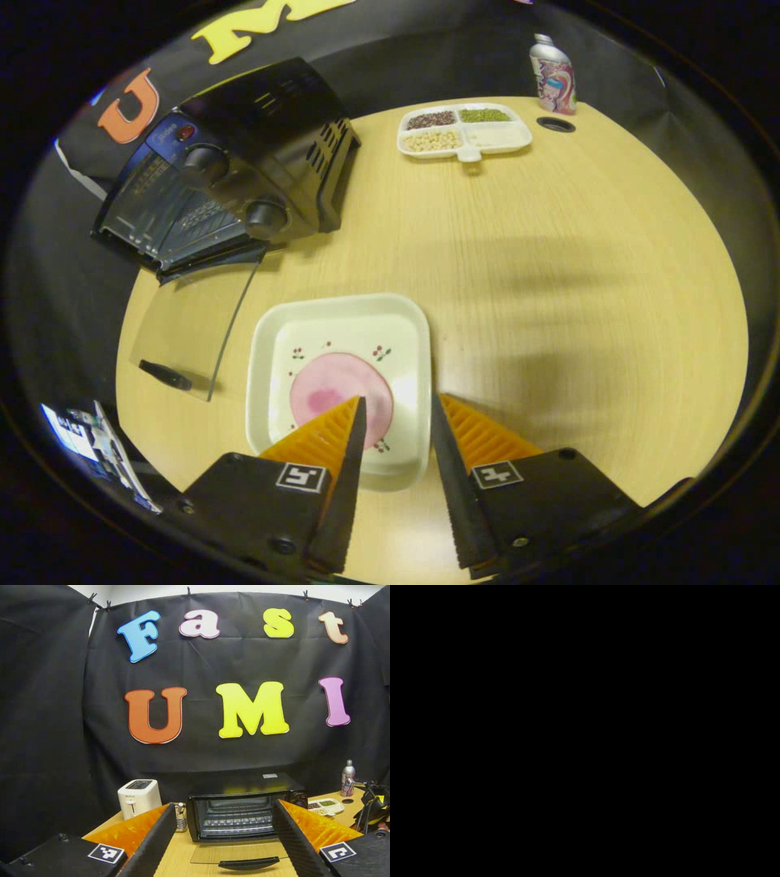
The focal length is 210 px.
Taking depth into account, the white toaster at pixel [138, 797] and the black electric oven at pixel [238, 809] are 346 mm apart.
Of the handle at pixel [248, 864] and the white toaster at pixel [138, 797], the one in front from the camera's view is the handle.
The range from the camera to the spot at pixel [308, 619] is 876 mm.
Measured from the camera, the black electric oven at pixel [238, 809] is 652 mm away.
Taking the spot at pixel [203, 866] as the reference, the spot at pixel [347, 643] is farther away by 407 mm.
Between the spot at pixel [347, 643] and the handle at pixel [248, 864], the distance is 1271 mm.
